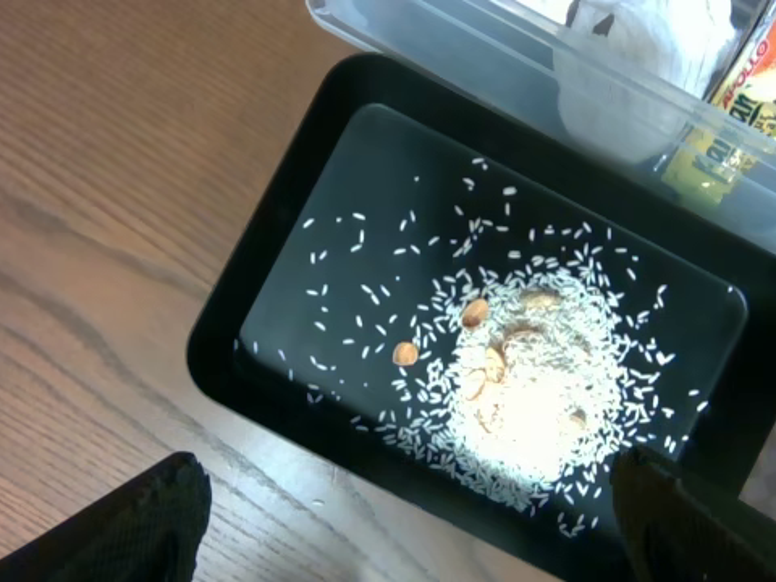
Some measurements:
Query: Along the line the hand is pointing, how far ahead of the fingertips does the black tray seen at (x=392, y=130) lie? [meters]
Result: 0.230 m
Query: Where do I need to move, side to side and up and down, to be pointing at the black tray? [meters]
Result: 0.007 m left; 0.025 m up
